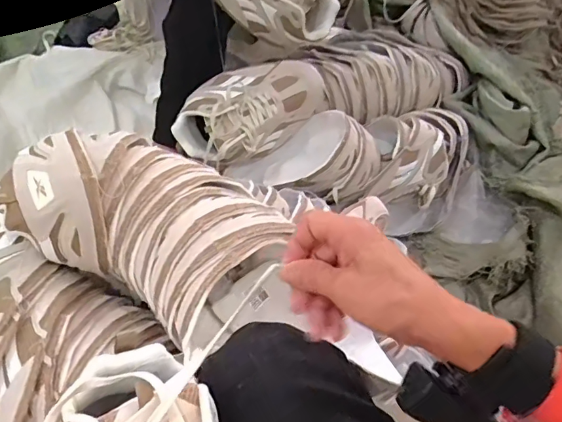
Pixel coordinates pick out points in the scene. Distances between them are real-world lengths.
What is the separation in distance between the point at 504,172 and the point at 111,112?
2.784ft

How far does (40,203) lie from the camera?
0.43m

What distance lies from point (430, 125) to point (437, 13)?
0.988 feet

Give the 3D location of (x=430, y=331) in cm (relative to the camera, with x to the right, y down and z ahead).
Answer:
(8.8, 7.0, 26.9)

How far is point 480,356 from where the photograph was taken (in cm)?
26.5

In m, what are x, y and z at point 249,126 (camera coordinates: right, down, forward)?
(-0.057, -0.153, 0.833)

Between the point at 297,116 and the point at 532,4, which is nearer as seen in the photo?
the point at 297,116

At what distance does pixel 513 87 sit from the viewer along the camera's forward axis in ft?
3.03

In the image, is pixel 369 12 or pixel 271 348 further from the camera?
pixel 369 12

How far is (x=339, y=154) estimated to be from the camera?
795 mm

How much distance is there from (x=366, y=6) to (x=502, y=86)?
1.178 ft

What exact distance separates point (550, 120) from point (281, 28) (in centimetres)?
65.1

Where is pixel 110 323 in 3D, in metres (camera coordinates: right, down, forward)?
(-0.173, 0.114, 0.465)

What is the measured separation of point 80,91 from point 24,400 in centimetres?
81.0

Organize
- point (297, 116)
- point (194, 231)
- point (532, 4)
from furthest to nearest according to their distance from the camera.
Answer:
1. point (532, 4)
2. point (297, 116)
3. point (194, 231)

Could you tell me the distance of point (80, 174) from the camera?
0.45m

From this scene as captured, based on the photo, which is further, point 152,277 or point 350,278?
point 152,277

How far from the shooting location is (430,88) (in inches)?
38.58

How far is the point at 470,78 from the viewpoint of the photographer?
102.3 cm

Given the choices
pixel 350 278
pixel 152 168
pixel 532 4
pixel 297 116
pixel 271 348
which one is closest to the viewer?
pixel 350 278

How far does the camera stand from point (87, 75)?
1.05m

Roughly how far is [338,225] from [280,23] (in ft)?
2.02

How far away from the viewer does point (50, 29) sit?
117.8cm
